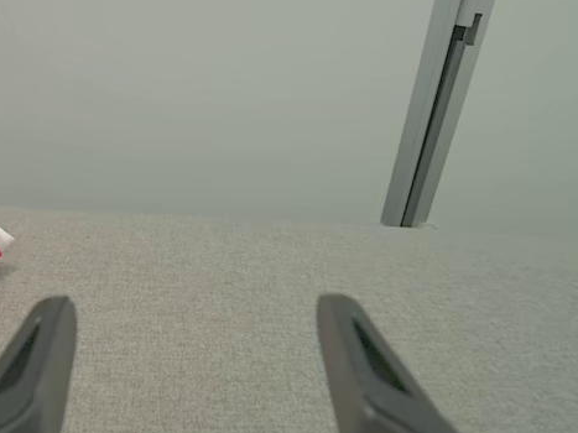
> How much further from the camera does point (527, 276) appear to be than point (369, 379)? A rough figure will do.
roughly 34 centimetres
> Is the gap between the camera and point (241, 155) smaller than 150 centimetres?
yes
> I need the actual distance from point (218, 387) to point (521, 181), not the on-screen one. A rough figure will do.
roughly 63 centimetres
